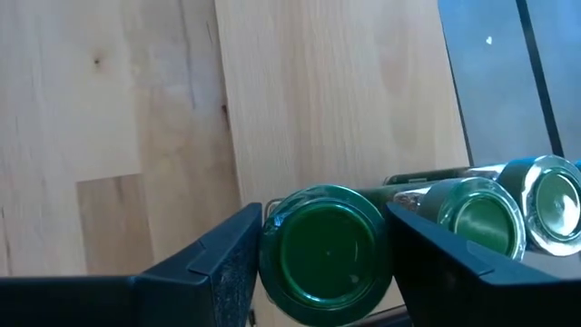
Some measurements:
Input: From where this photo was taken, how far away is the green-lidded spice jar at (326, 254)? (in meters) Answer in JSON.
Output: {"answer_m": 0.090}
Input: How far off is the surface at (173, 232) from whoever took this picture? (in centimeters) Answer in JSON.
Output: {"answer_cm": 22.3}
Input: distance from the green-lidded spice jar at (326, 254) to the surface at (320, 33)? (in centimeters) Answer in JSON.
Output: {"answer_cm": 18.8}
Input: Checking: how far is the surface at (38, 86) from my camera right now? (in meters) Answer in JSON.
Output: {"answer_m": 0.209}
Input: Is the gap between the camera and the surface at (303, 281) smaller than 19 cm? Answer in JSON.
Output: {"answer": true}
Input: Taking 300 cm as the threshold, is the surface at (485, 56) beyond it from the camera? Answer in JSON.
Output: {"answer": false}
